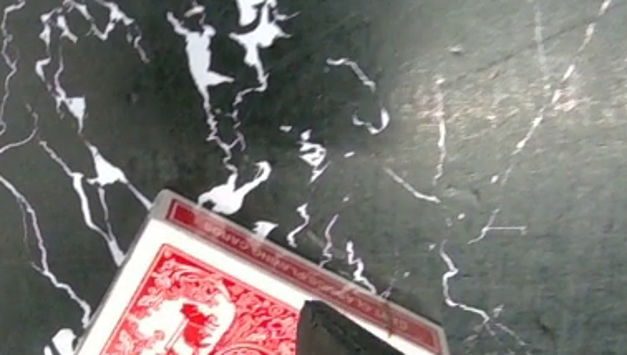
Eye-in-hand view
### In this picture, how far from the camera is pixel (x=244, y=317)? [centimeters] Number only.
19.3

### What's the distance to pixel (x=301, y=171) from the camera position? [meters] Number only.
0.194

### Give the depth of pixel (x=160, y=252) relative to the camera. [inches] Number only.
7.3

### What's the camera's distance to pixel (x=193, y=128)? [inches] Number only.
7.4

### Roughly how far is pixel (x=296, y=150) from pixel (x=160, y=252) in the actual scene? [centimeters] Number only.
4.4

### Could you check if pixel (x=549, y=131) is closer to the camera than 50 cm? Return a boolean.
true

